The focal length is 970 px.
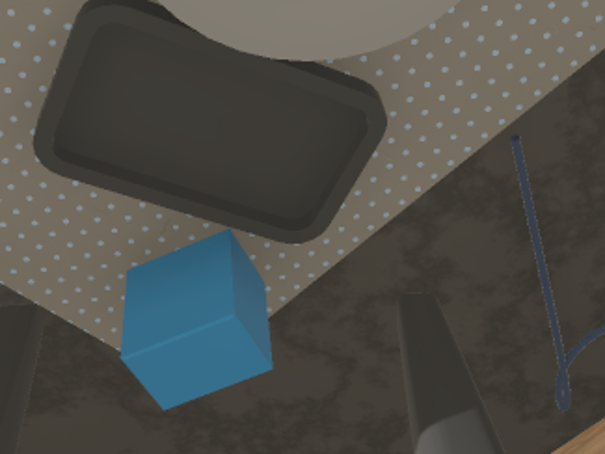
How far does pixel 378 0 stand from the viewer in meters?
0.39

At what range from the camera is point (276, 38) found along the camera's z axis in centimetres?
39.2

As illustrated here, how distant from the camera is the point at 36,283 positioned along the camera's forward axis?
18.96 inches

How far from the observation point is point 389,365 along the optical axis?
548mm

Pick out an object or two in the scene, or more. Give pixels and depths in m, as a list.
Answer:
- block (196, 320): 0.431 m
- tray (203, 123): 0.428 m

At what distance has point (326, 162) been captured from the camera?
0.45 metres

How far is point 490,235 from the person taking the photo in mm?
494
